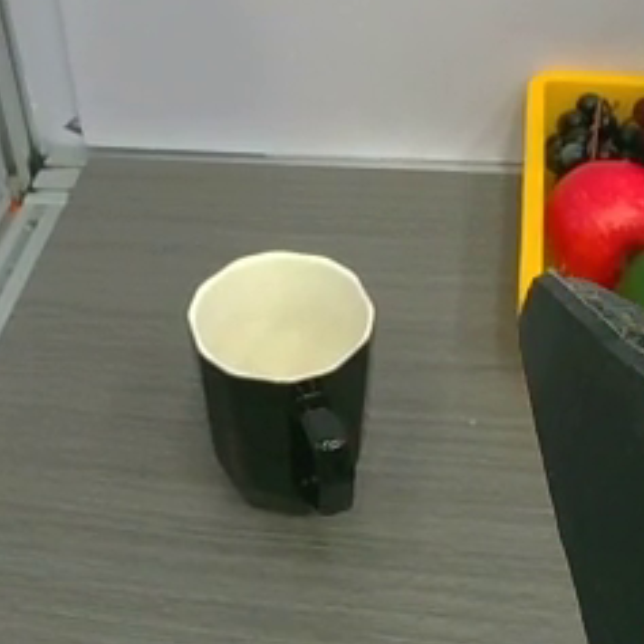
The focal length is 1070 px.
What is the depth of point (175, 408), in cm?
58.2
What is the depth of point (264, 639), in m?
0.47
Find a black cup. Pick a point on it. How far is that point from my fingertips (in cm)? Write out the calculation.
Where the fingertips would meet: pixel (228, 305), depth ≈ 14.9 cm
Black cup: pixel (283, 319), depth ≈ 51.7 cm
Ahead = object depth − fingertip depth = 51.7 − 14.9 = 36.8 cm
Right of the fingertips ≈ 1.8 cm
Down from the fingertips ≈ 5.2 cm
Total distance = √(ahead² + right² + down²) = √(36.8² + 1.8² + 5.2²) = 37.2 cm
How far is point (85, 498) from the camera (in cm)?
53.6
